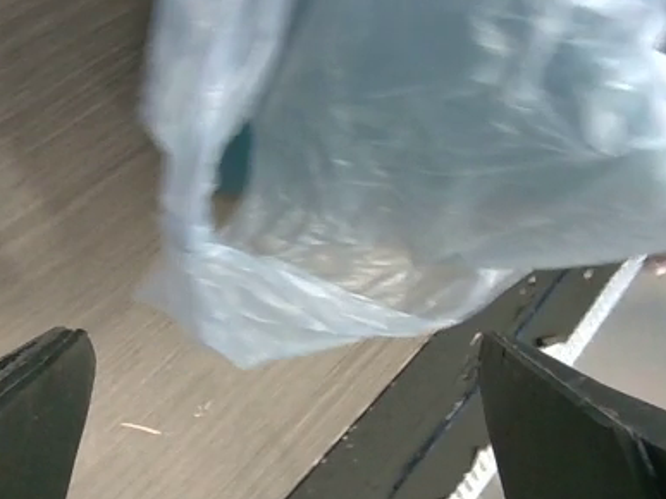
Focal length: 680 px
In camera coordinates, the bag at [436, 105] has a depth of 0.190m.
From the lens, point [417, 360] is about 0.504m away.
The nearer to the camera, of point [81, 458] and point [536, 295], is point [81, 458].
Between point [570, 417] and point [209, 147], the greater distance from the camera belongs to point [209, 147].
